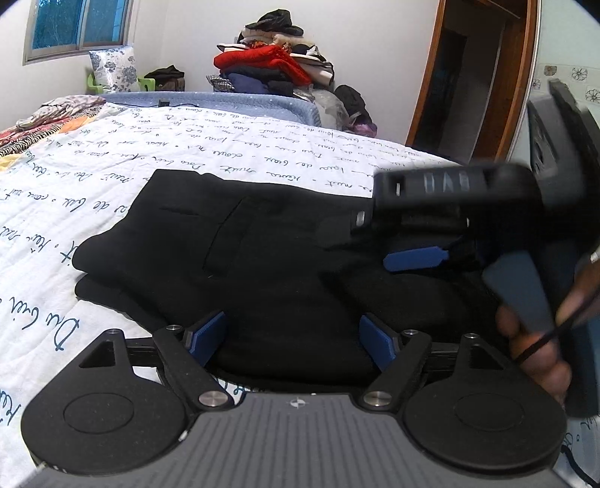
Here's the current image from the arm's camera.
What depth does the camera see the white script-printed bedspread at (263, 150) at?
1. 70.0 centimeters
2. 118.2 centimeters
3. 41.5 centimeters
3

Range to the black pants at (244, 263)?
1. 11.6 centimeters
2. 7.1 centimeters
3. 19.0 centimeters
3

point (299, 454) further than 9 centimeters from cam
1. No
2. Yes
1

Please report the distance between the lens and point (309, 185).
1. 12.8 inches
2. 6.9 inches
1

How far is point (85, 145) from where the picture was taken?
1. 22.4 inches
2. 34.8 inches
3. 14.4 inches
3

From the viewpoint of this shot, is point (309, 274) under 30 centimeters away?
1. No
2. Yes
2

